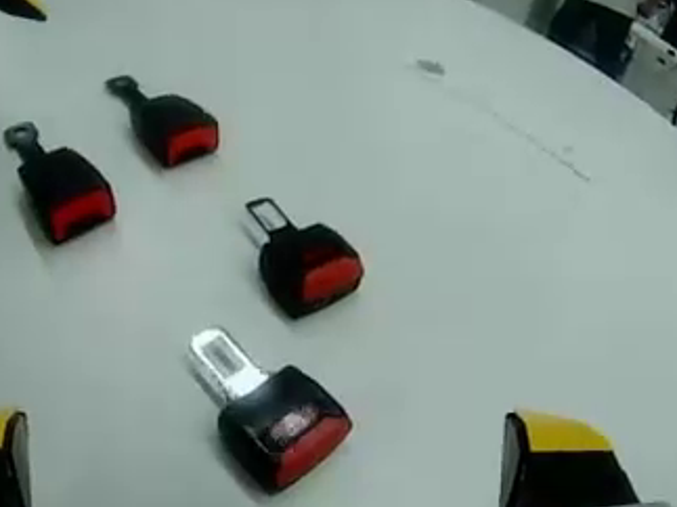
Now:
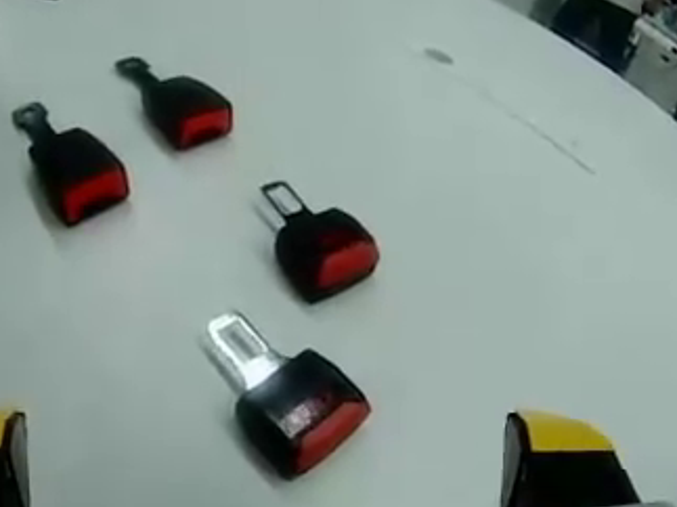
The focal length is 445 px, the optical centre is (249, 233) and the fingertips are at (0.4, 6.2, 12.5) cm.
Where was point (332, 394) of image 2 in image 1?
[313, 410]
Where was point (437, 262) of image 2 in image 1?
[424, 275]
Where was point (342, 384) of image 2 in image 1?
[323, 400]
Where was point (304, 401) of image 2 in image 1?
[286, 416]
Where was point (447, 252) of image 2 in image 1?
[435, 264]
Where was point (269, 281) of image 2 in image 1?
[252, 297]
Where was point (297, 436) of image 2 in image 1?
[278, 452]
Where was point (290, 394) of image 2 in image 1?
[271, 410]
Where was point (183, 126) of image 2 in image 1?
[170, 144]
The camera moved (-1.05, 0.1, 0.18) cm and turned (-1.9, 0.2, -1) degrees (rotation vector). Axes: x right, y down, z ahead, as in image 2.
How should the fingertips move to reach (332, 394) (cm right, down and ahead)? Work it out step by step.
Same point in image 1: (313, 410)
Lens distortion: small
With the camera's turn undone = (313, 410) rotated by (1.9, -0.2, 1) degrees = (308, 394)
Disparity in x = 308 - 332 = -24 px
Pixels from centre = 308 - 249 = 59 px
Depth = (focal length · move right - pixels from centre · move ahead) / disparity = (445 · (-1.05) - 59 · 0.18) / (-24) = (-467.25 - 10.62) / (-24) = -477.87 / (-24) = 19.9 cm
Right of the camera ≈ 3.9 cm
Down from the camera ≈ 7.7 cm
From the fingertips = (right, down, depth) - fingertips = (3.9, 7.7, 19.9) - (0.4, 6.2, 12.5) = (3.5, 1.5, 7.4) cm
If I closed now, would that point be between the fingertips? no
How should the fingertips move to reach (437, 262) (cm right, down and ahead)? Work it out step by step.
Same point in image 1: (424, 275)
Lens distortion: too large to triangulate
Depth ≈ 30.2 cm
Right of the camera ≈ 13.6 cm
Down from the camera ≈ 2.2 cm
From the fingertips = (right, down, depth) - fingertips = (13.6, 2.2, 30.2) - (0.4, 6.2, 12.5) = (13.2, -4.0, 17.7) cm
If I closed now, would that point be between the fingertips? no
